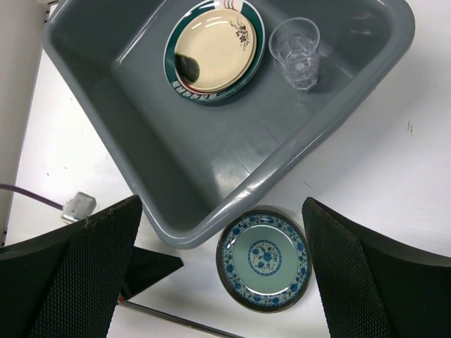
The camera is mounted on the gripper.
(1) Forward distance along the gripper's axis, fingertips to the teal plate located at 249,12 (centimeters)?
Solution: 43.1 centimeters along the approach axis.
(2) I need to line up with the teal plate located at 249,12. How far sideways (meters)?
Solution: It comes to 0.034 meters to the right.
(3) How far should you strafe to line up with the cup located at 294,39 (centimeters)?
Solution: Looks like 8.9 centimeters to the right.
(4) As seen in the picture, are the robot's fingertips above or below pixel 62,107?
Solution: In the picture, the robot's fingertips are below pixel 62,107.
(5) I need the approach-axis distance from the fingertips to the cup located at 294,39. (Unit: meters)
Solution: 0.292 meters ahead.
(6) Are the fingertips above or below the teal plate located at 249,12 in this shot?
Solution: The fingertips appear below the teal plate located at 249,12 in the shot.
